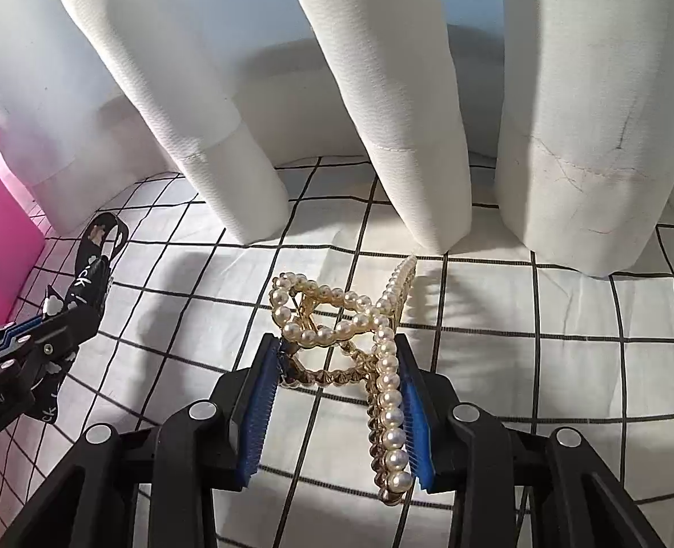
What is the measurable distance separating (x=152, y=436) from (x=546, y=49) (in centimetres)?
15.7

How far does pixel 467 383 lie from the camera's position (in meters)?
0.135

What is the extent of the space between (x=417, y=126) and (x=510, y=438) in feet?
0.343

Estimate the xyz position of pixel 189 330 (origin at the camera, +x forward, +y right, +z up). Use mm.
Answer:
(182, -82, -32)

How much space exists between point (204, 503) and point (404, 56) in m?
0.130

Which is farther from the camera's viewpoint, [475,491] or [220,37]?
[220,37]

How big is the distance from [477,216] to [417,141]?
3.08 inches

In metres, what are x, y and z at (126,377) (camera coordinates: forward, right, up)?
(0.173, -0.123, -0.062)

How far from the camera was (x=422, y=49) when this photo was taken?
0.311 feet

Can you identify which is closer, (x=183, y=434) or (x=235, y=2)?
(x=183, y=434)

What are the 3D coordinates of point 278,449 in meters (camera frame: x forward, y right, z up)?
(0.136, -0.025, -0.075)

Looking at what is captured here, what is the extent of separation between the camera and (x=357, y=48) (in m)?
0.097

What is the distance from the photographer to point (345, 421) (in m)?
0.138

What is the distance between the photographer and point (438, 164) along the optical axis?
132 mm

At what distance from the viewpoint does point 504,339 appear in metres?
0.141

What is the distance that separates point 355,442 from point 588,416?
0.101 metres

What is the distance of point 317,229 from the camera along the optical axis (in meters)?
0.201

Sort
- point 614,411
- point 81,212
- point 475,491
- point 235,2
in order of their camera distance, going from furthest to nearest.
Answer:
point 81,212
point 235,2
point 614,411
point 475,491

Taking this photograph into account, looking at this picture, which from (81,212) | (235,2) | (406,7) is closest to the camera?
(406,7)

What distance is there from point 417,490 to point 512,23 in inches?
6.97

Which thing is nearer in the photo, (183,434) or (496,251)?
(183,434)

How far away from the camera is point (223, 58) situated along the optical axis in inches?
7.43

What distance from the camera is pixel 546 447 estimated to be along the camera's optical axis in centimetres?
6.4
